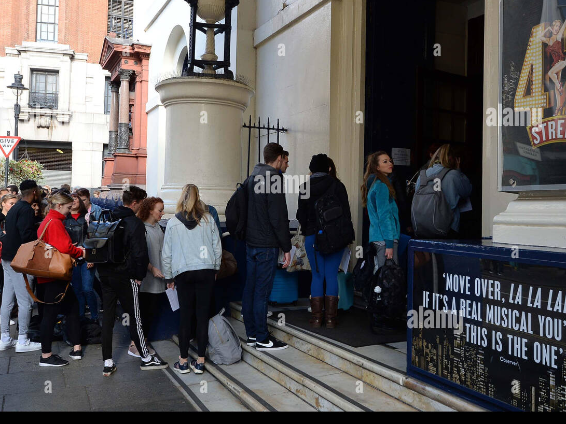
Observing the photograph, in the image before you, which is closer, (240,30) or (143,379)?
(143,379)

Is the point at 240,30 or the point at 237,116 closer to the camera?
the point at 237,116

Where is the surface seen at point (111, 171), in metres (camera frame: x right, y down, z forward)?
(-6.37, -1.49, 19.62)

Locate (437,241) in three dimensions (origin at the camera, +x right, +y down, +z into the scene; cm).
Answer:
(101, 20, 347)

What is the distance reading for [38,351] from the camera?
596 cm

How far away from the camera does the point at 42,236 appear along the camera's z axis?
5.34m

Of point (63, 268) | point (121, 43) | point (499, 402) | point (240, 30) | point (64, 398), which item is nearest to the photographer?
point (499, 402)

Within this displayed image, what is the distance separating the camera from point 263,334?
205 inches

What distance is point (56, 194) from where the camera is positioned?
220 inches

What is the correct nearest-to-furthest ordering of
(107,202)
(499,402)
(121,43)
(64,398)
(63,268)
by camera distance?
(499,402) < (64,398) < (63,268) < (107,202) < (121,43)

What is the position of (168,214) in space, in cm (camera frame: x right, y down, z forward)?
(-146, 3, 676)

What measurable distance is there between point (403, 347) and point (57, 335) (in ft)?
13.9

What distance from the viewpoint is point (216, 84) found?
273 inches

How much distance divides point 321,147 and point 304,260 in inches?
82.9

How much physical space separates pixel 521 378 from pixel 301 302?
13.8ft

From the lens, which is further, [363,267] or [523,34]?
[363,267]

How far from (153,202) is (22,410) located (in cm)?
225

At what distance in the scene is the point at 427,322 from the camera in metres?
3.45

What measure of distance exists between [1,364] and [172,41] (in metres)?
11.8

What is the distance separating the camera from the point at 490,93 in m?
4.38

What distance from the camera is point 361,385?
4039 mm

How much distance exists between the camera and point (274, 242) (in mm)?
5111

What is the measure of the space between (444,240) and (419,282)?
0.33 m
